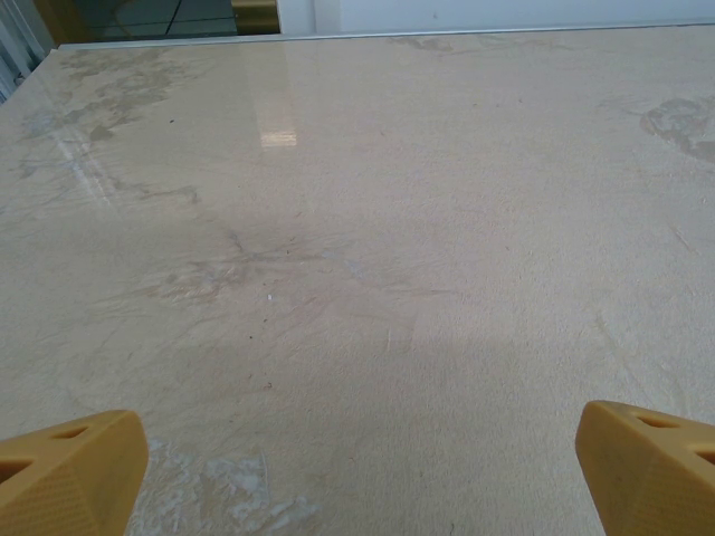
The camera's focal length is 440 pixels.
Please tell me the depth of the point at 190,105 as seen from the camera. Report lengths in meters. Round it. roughly 0.31 m
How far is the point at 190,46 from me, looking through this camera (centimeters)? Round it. roughly 38 cm
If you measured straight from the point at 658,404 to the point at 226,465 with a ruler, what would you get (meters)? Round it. roughly 0.16 m
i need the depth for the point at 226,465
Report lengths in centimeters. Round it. roughly 16 cm
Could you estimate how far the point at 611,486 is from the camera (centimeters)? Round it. roughly 8 cm
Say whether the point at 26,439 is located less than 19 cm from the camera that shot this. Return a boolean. true
